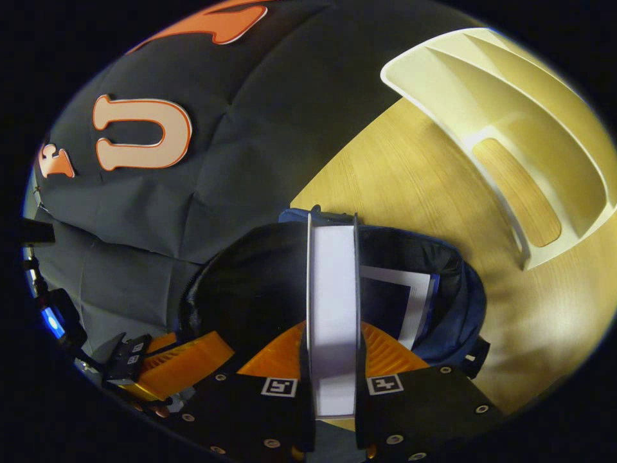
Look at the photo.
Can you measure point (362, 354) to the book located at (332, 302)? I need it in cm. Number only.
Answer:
4.0
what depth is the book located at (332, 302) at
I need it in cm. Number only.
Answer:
11.6
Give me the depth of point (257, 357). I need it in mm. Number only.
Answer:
89
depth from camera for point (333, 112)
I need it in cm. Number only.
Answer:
38.1
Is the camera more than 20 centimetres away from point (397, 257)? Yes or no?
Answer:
Yes.
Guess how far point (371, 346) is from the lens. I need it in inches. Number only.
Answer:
3.8
